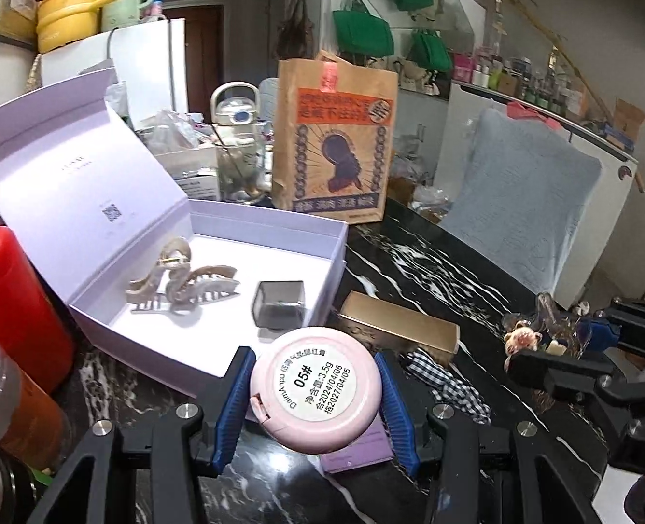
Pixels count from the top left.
Question: Please tell me the depth of the point at (300,450) as seen from the camera. Answer in mm. Number only.
Answer: 87

Question: I'm trying to figure out if the point at (147,101) or the point at (276,414) is closer to the camera. Which?
Answer: point at (276,414)

Question: I'd like the distance from the camera to the point at (267,185). Answer in mm. Number only.
Answer: 517

